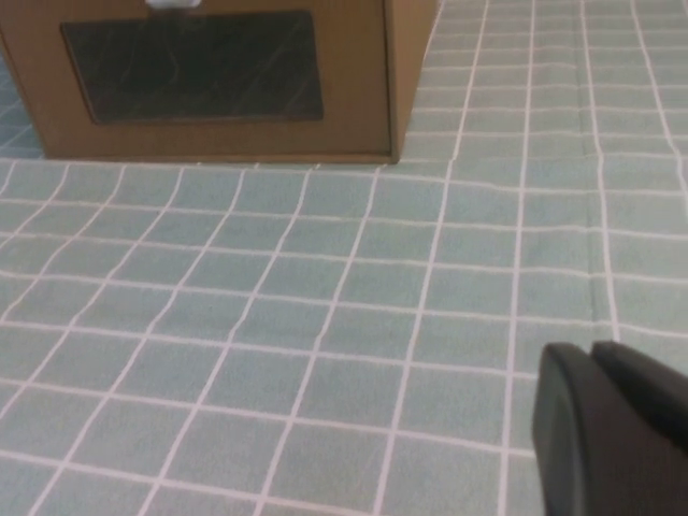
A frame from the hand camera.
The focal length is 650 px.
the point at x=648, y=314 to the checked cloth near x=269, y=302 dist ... 8in
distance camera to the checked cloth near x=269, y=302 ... 14in
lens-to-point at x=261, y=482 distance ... 11in
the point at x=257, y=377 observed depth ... 13in
